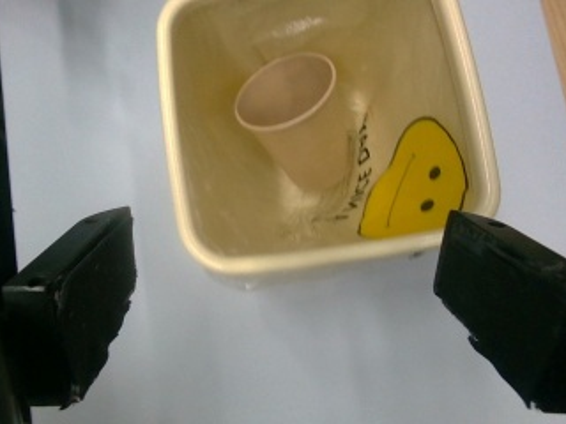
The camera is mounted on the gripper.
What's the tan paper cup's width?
Approximately 2.4 inches
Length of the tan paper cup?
Approximately 3.7 inches
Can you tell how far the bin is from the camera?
Approximately 7.7 inches
